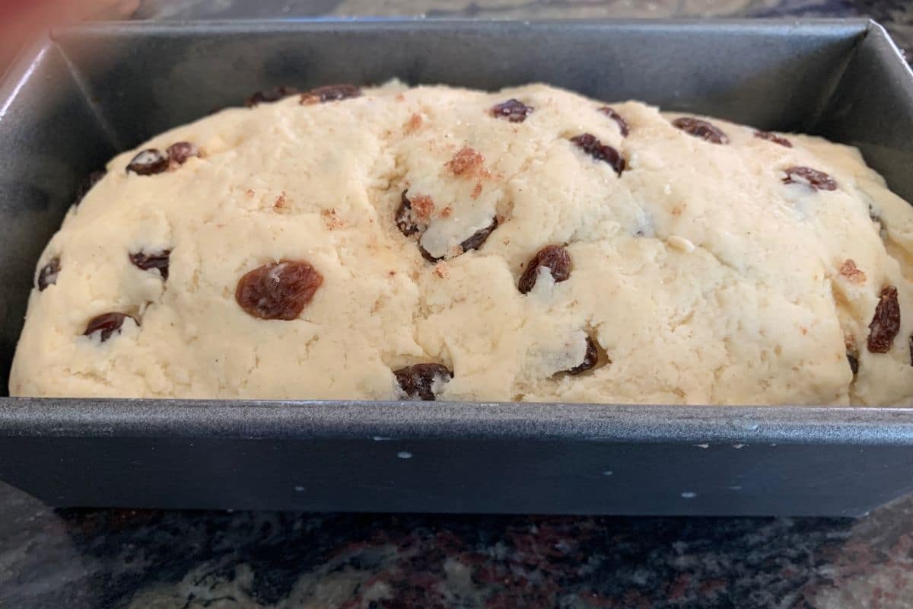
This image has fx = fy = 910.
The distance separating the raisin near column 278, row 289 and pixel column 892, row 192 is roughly 15 cm.
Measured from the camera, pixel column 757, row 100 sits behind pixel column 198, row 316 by 6 cm.
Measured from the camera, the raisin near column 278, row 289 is 19 cm away.
